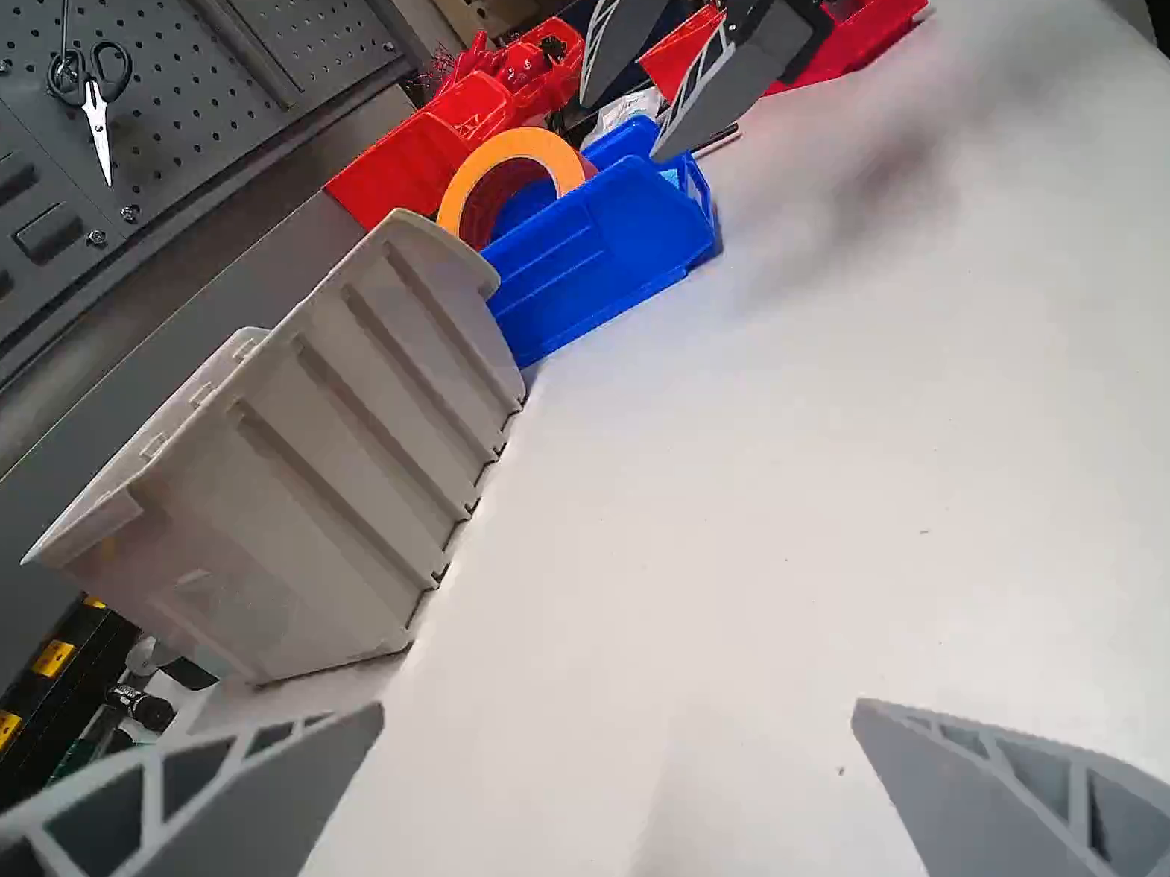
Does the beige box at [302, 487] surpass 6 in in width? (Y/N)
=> Y
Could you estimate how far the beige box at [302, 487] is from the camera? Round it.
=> 28 cm
